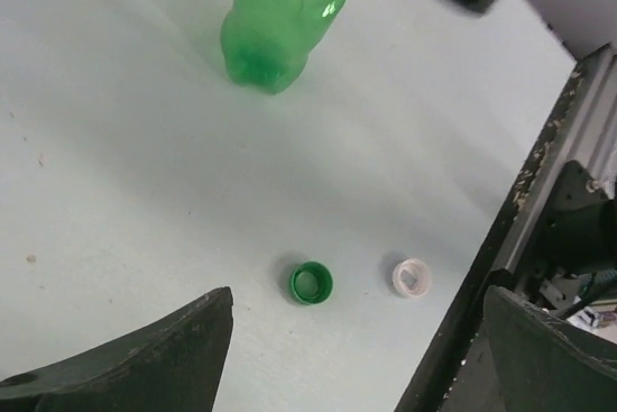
The white cap @ 412,275, when compared with the green bottle @ 283,11 in the photo, sits on the right.
versus the green bottle @ 283,11, the white cap @ 412,275 in camera depth: farther
Vertical direction in the photo, the green bottle @ 283,11 to the white cap @ 412,275: down.
